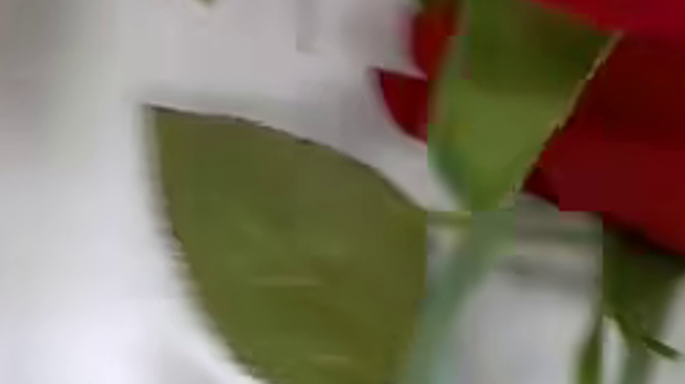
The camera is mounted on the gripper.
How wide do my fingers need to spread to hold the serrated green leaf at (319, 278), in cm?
4.7 cm
